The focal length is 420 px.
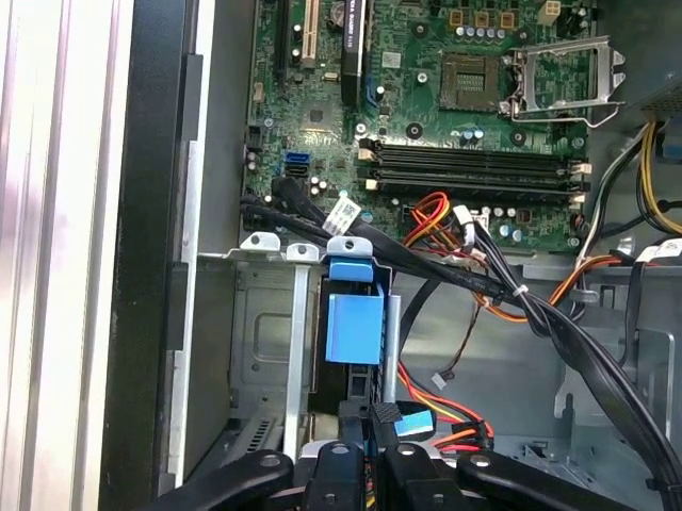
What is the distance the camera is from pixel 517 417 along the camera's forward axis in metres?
0.318

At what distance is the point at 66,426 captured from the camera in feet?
1.055

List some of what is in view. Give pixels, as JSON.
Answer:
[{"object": "wire connector", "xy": [409, 423]}]

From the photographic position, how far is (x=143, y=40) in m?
0.147

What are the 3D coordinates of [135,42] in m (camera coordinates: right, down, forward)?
(-0.071, -0.077, 0.147)

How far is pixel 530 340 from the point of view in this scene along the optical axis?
1.045 feet

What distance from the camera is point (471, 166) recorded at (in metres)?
0.296

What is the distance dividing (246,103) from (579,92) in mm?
240

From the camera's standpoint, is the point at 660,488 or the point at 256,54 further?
the point at 256,54

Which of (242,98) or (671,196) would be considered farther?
(671,196)

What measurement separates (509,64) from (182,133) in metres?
0.255

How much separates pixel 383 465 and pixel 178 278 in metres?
0.093

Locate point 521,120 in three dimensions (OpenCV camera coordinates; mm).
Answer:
(130, -99, 298)

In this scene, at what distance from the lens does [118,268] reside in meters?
0.146

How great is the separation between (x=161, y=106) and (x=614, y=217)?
314 millimetres

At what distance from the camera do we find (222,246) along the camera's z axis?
0.257 meters

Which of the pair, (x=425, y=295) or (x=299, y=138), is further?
(x=299, y=138)

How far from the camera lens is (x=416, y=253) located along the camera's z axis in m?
0.232
